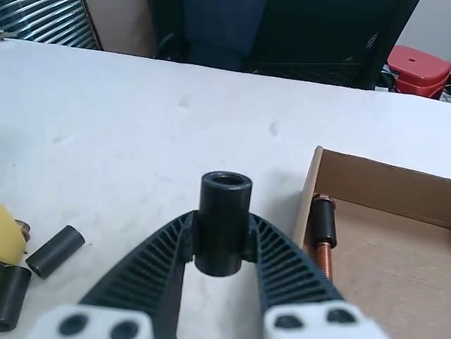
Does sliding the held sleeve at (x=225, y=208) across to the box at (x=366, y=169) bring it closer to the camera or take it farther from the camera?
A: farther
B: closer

A

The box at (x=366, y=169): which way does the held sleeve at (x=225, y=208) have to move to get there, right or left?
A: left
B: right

B

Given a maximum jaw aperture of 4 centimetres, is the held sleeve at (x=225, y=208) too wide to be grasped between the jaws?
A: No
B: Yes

A

